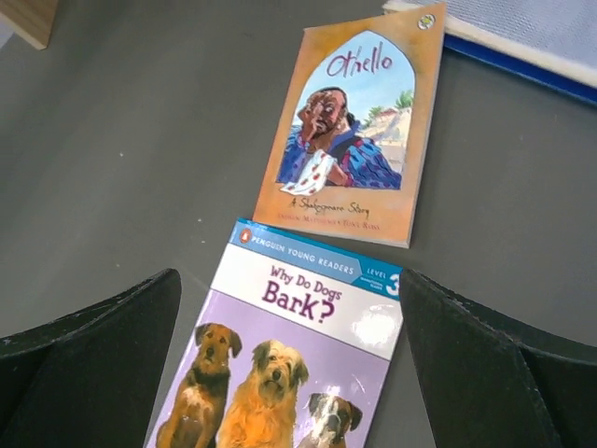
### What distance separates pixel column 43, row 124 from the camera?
437 millimeters

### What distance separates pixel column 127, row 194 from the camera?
366 millimeters

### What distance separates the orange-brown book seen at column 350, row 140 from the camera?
296 millimeters

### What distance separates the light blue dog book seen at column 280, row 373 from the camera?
268 millimeters

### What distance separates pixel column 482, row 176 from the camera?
268 millimeters

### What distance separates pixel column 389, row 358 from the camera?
248 millimeters

